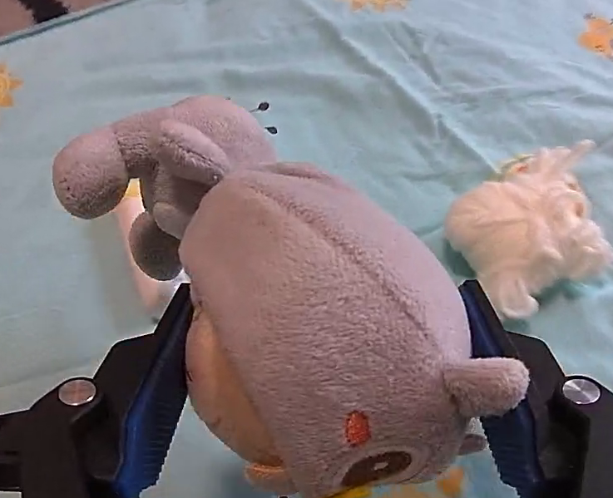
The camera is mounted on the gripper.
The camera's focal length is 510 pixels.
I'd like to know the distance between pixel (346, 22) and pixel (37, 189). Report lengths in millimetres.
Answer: about 215 mm
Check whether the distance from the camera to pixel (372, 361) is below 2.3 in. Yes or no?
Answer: no
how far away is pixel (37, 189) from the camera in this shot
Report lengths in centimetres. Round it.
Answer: about 23 cm
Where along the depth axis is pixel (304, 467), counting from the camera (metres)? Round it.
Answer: about 0.08 m
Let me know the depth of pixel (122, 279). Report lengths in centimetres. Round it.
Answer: about 20 cm
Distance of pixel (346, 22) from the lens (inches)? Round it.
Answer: about 12 in
